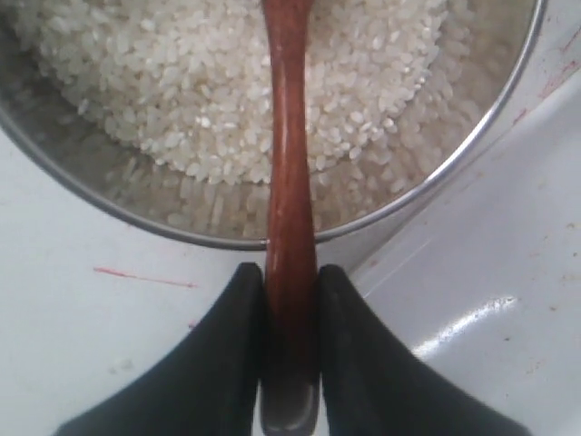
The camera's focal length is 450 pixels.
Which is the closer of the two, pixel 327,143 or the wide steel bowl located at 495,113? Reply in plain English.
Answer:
The wide steel bowl located at 495,113.
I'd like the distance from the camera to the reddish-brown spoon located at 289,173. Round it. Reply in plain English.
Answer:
Roughly 4 inches.
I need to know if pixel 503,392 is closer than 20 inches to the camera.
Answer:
yep
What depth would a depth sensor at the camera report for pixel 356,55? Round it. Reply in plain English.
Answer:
About 5 inches.
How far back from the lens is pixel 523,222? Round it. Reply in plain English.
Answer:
Roughly 8 inches.
